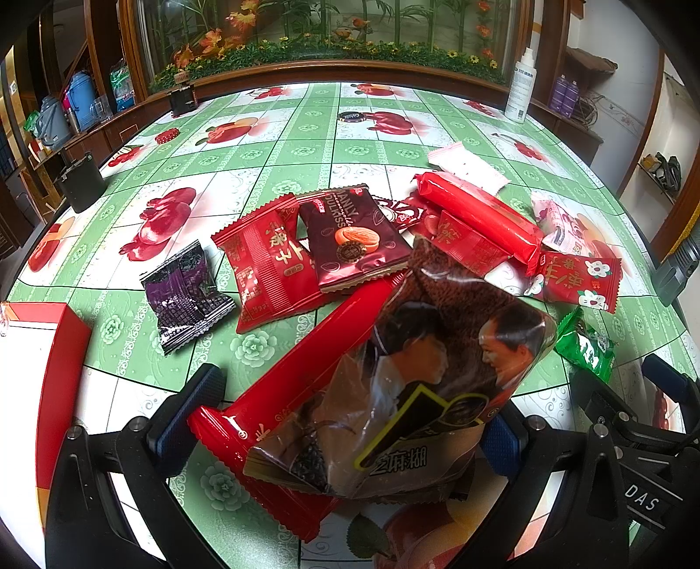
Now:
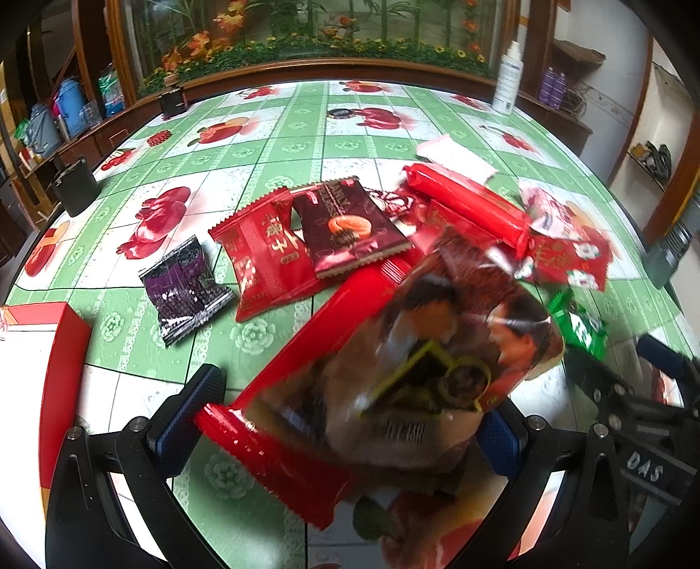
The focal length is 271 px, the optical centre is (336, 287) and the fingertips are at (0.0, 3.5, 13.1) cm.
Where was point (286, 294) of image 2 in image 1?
[289, 307]
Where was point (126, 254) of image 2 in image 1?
[129, 255]
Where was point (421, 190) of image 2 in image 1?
[432, 199]
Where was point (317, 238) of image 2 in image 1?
[323, 249]
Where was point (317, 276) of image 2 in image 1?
[321, 290]
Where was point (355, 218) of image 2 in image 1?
[362, 230]
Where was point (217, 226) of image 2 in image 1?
[221, 232]
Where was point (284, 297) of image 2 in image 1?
[287, 310]
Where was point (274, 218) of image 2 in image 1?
[278, 227]
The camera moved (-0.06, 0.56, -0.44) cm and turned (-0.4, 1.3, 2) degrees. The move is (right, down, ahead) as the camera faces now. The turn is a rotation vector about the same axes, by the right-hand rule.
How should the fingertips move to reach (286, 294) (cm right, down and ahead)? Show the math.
In image 1: (289, 307)
Lens distortion: small
With the camera's turn undone = (289, 307) rotated by (0.4, -1.3, -2) degrees = (283, 307)
Parallax in y = 307 - 294 = 13 px
Pixels from centre = 307 - 287 = 20 px
Depth = (focal length * move down - pixels from centre * move ahead) / parallax = (271 * 0.56 - 20 * (-0.44)) / 13 = (151.76 - (-8.8)) / 13 = 160.56 / 13 = 12.4 cm
Right of the camera = (x - centre x) * depth / focal length = (286 - 336) * 12.4 / 271 = -2.3 cm
Down from the camera = (y - centre y) * depth / focal length = (294 - 287) * 12.4 / 271 = 0.3 cm
Offset = (right, down, depth) - fingertips = (-2.3, 0.3, 12.4) - (0.0, 3.5, 13.1) = (-2.3, -3.2, -0.7) cm
Would the fingertips close on that exact spot? no
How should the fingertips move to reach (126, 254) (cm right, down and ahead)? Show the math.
In image 1: (129, 255)
Lens distortion: too large to triangulate
Depth ≈ 16.0 cm
Right of the camera ≈ -16.1 cm
Down from the camera ≈ -2.5 cm
Offset = (right, down, depth) - fingertips = (-16.1, -2.5, 16.0) - (0.0, 3.5, 13.1) = (-16.1, -6.0, 2.9) cm
Would the fingertips close on that exact spot? no
